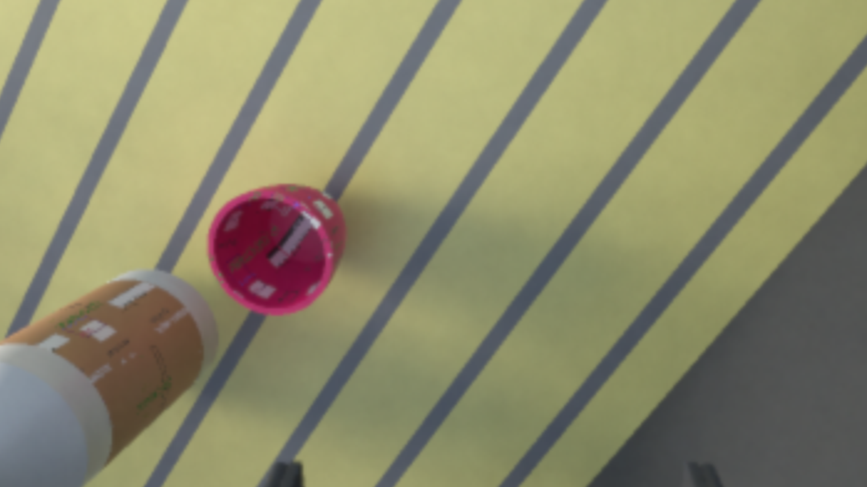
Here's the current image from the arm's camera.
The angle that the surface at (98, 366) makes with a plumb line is 0°.
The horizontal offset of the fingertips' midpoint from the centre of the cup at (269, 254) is 106 mm.
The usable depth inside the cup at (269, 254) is 39 mm.
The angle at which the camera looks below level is 70°.
